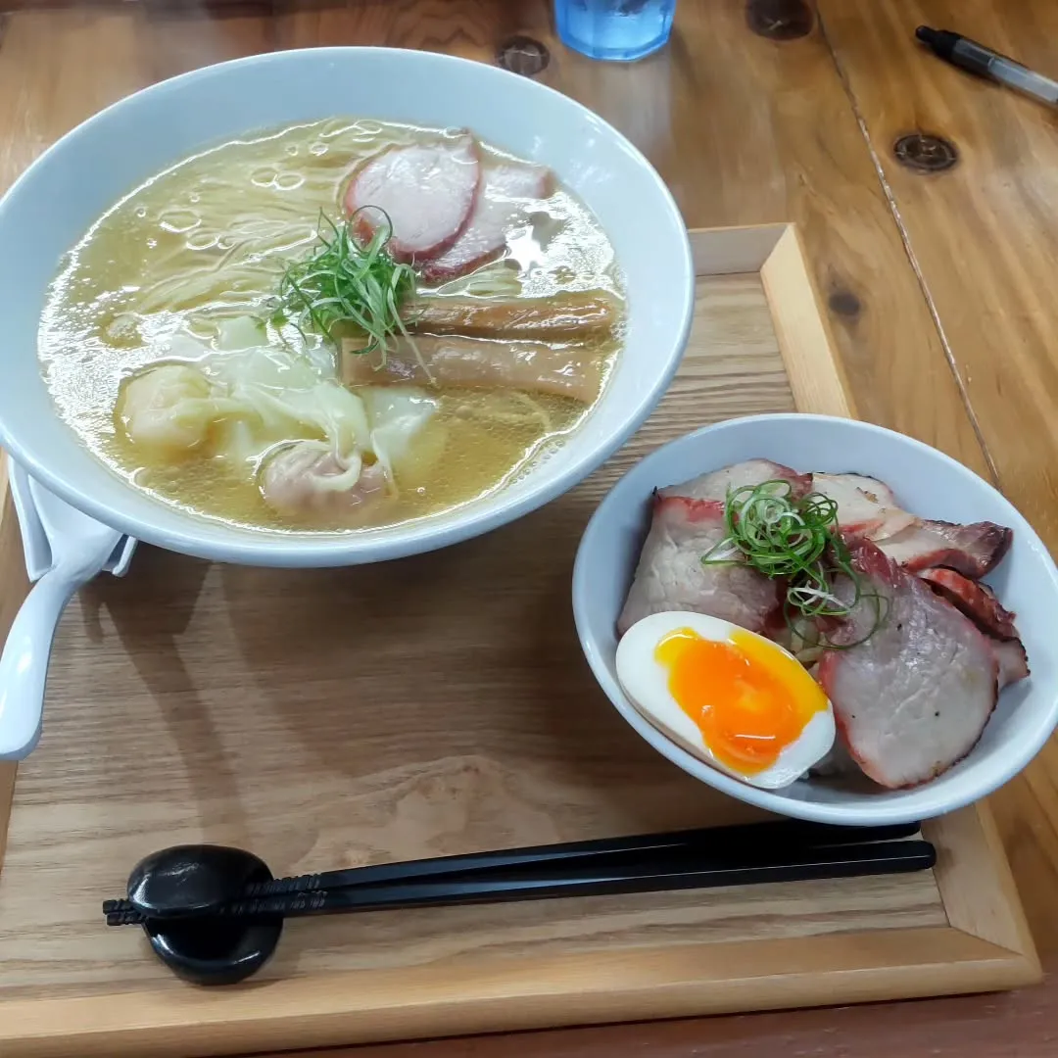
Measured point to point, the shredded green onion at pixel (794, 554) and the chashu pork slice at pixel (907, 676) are 4.1 cm apart.
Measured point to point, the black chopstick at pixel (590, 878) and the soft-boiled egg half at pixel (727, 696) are 5.6 cm apart.
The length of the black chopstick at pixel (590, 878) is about 20.3 cm.
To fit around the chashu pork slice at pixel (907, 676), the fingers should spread 4.3 cm.
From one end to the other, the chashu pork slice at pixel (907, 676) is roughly 6.1 cm.
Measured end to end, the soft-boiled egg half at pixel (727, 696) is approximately 5.7 cm.
